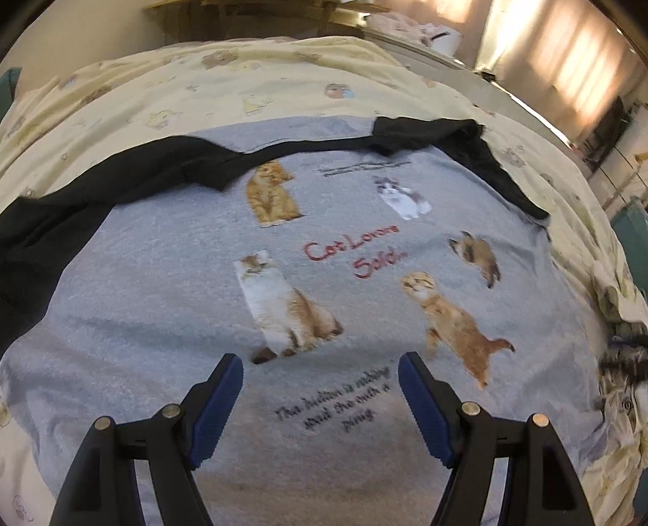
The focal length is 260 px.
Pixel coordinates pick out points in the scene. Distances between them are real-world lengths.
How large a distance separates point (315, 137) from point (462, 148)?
251mm

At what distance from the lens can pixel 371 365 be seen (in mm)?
164

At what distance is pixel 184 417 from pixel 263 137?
0.28 meters

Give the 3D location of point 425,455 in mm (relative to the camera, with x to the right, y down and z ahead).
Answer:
(71, 129, 135)

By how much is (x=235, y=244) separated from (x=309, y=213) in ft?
0.22

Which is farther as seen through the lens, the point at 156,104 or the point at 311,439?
the point at 156,104

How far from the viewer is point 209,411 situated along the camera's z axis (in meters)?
0.07

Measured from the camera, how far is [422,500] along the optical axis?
115mm

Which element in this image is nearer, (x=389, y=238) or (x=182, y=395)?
(x=182, y=395)

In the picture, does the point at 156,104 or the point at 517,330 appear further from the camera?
the point at 156,104

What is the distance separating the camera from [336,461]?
125mm

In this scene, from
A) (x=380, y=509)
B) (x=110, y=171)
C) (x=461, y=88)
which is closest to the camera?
(x=380, y=509)

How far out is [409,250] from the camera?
0.732 feet

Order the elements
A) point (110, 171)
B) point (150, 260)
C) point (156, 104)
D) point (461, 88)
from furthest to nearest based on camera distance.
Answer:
point (461, 88) > point (156, 104) > point (110, 171) > point (150, 260)

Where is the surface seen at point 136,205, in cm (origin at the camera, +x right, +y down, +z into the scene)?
(-16.5, -5.5, 18.8)

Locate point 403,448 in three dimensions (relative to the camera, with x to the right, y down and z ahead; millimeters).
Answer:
(53, 120, 135)

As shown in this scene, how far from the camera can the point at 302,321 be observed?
0.17m

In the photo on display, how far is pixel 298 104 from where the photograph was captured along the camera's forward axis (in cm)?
32.5

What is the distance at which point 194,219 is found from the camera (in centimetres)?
19.4

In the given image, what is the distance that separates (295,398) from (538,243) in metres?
0.39

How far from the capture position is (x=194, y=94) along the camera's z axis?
302 millimetres

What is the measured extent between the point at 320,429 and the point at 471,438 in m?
0.10

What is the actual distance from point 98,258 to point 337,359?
20.1 cm
